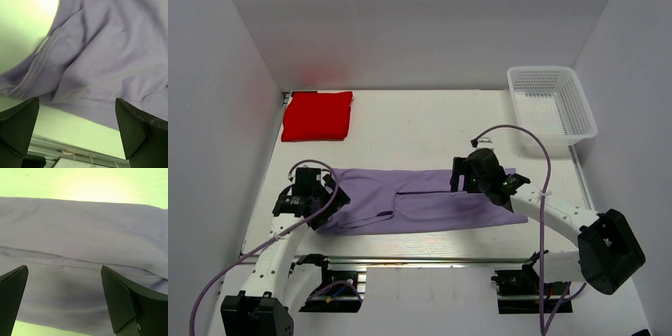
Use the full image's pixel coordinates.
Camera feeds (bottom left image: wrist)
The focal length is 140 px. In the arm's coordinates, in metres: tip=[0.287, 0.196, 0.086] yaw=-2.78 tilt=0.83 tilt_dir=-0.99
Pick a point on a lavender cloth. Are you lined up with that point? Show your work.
Lavender cloth: pixel (70, 245)
Spot straight below the gripper: (77, 260)
Offset right in the image ≈ -0.012 m
Offset up in the image ≈ 0.025 m
Image right, in the arm's axes = (cos(yaw), sin(yaw)) = (cos(-2.78), sin(-2.78)) = (-0.935, -0.354)
Image up, in the arm's axes = (-sin(yaw), cos(yaw)) = (0.354, -0.935)
Move = offset right × image right + offset up × image up = -0.012 × (-0.935, -0.354) + 0.025 × (0.354, -0.935) = (0.020, -0.019) m
Target = tip + move = (0.287, 0.196) + (0.020, -0.019) = (0.307, 0.177) m
Length of the move = √(0.020² + (-0.019)²) = 0.028 m
Lined up (within 0.02 m)? 0.028 ≥ 0.02, so no
